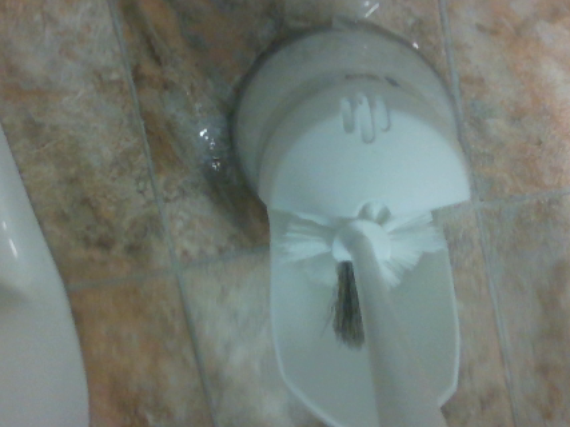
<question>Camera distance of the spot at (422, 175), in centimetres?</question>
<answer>33 cm</answer>
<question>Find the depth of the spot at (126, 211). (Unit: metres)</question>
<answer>0.49 m</answer>
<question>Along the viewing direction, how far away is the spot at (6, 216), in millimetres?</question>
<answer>467 mm</answer>
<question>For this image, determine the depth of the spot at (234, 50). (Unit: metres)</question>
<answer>0.46 m</answer>
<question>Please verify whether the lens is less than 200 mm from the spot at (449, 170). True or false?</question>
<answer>False</answer>
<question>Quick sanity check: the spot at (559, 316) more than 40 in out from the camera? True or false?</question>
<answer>False</answer>
